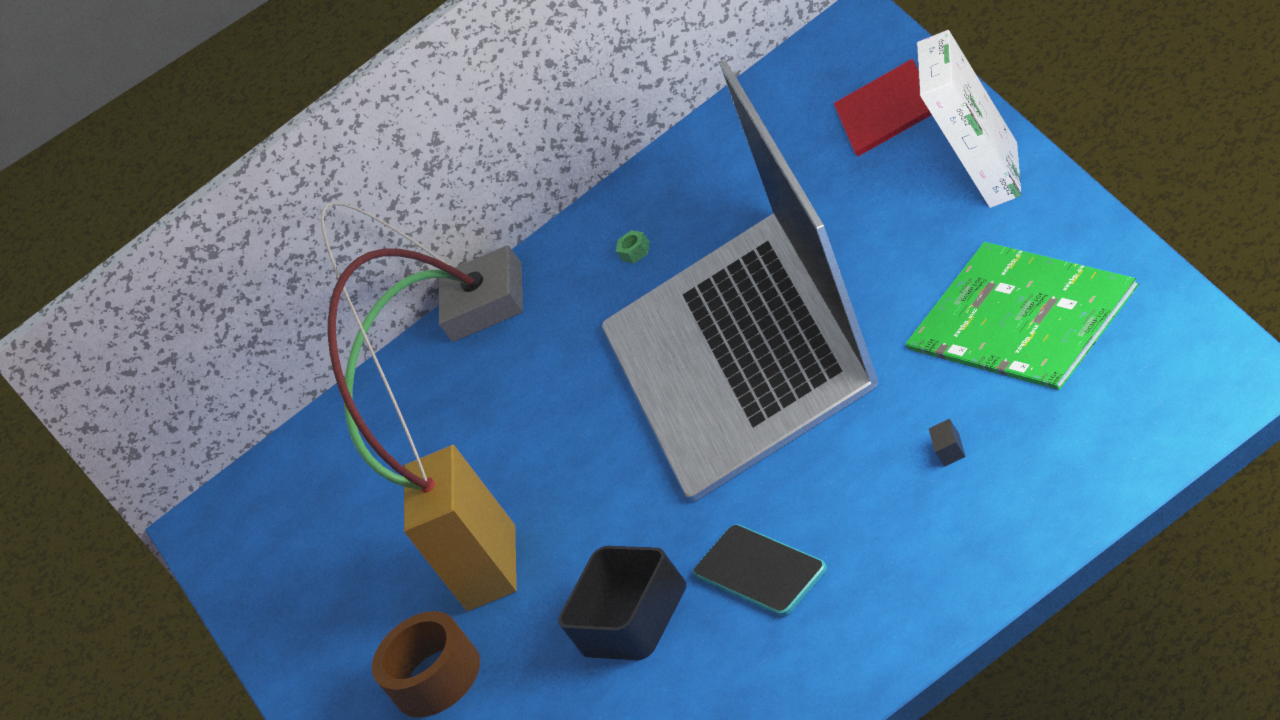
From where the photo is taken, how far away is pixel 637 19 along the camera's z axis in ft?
16.526

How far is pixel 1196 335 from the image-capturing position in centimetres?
445.6

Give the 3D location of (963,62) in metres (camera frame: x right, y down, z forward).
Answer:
(0.341, -0.313, 4.705)

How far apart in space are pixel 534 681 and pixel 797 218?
1.814 feet

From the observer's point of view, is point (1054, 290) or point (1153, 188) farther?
point (1153, 188)

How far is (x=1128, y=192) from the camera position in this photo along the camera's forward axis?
5832mm

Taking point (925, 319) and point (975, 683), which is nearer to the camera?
point (925, 319)

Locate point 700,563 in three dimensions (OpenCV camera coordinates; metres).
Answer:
(0.062, 0.208, 4.571)

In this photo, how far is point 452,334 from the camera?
16.519 ft

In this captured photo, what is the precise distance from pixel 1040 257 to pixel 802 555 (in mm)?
416

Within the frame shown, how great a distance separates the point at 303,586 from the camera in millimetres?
4875

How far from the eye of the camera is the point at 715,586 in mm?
4543

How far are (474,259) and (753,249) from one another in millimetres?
368

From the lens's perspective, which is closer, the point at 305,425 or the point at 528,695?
the point at 528,695

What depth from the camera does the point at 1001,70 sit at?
613.7 centimetres

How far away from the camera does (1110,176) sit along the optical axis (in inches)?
231.18

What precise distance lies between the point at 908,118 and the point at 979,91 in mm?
195

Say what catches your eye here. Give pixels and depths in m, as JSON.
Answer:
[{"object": "block", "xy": [947, 442], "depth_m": 4.491}, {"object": "tray", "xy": [622, 602], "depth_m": 4.597}]
